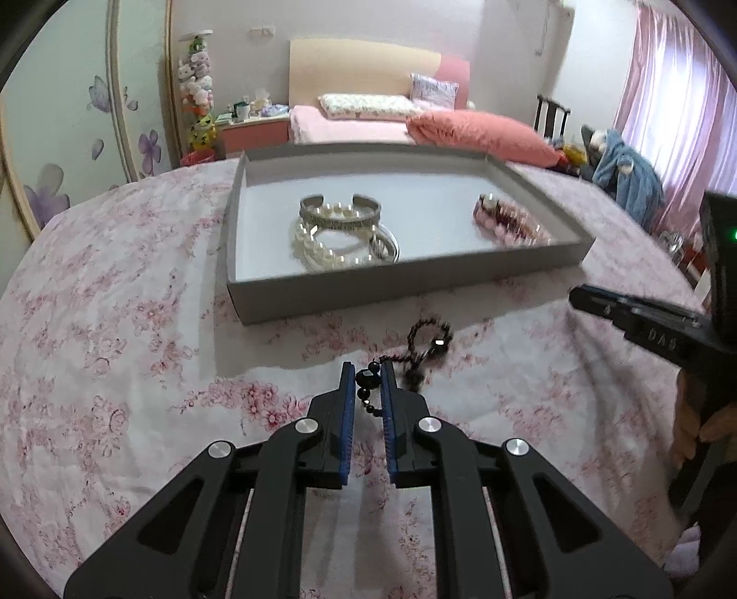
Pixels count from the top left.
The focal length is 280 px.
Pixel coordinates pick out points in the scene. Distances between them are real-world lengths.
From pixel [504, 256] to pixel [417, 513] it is 0.166 m.
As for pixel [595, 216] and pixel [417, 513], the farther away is pixel [595, 216].
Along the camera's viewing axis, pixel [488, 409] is 0.135 m out.
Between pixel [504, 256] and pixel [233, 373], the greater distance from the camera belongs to pixel [504, 256].
